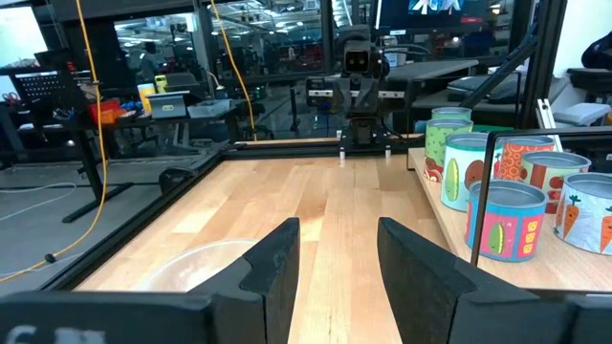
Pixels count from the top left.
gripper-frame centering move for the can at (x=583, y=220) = Right 24.8 centimetres, then down 8.3 centimetres.
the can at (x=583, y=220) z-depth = 28.8 centimetres.
